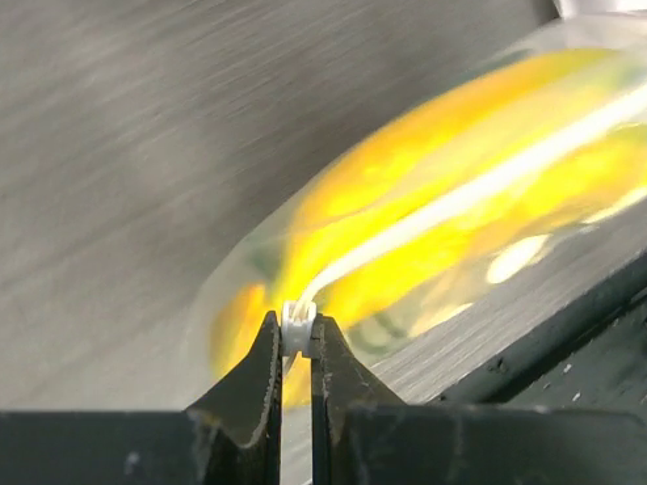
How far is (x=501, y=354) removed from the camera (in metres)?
0.432

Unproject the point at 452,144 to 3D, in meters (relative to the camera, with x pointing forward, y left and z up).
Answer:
(0.173, -0.043, 0.032)

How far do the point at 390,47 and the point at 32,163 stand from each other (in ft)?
0.821

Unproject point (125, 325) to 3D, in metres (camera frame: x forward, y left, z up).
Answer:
(0.328, 0.128, -0.054)

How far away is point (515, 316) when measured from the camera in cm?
42.0

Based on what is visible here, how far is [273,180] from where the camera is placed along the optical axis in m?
0.353

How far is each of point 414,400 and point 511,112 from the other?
27.8 centimetres

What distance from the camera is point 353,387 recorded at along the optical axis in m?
0.090

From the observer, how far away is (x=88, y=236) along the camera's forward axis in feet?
1.044

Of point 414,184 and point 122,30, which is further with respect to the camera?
point 122,30

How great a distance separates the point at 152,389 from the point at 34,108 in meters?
0.190

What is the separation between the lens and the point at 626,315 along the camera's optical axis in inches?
18.02

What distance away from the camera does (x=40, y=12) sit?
30.3 cm

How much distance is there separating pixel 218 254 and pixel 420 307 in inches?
7.26

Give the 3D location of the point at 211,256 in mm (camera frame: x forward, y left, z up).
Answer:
(343, 74, -9)

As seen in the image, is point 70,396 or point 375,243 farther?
point 70,396

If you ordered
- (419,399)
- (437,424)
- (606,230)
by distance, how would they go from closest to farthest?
(437,424), (419,399), (606,230)

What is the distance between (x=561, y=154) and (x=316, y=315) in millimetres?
93

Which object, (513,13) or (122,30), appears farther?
(513,13)

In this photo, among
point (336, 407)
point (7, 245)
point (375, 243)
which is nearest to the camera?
point (336, 407)

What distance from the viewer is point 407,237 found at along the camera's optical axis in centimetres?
16.3

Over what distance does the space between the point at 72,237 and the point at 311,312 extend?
0.233 metres

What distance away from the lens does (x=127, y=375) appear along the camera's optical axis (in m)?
0.330
